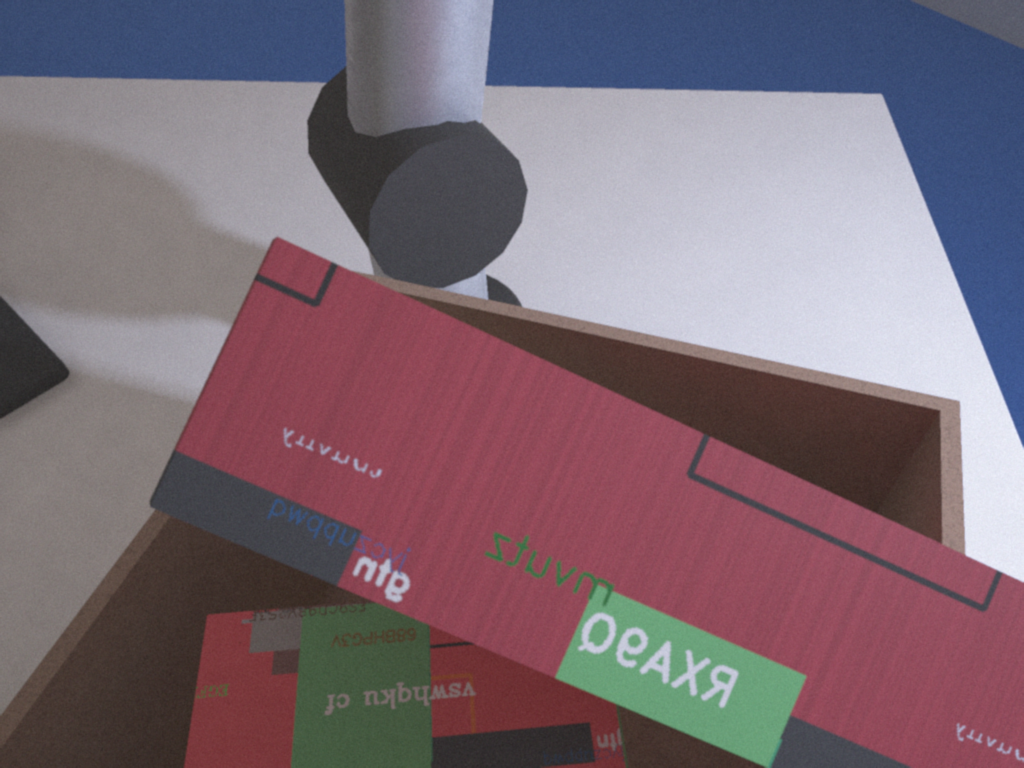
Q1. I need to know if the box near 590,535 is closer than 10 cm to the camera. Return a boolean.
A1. false

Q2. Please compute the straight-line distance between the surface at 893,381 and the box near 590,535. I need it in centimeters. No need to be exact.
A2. About 48 cm.

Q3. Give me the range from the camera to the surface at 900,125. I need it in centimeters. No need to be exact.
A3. The surface at 900,125 sits about 237 cm away.

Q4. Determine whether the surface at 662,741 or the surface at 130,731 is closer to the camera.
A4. That's the surface at 130,731.

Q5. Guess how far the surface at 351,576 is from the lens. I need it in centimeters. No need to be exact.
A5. Around 14 cm.

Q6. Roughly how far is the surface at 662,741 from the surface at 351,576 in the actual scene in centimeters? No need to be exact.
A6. About 31 cm, straight-line.

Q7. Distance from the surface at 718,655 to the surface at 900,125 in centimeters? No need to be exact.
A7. My estimate is 266 cm.

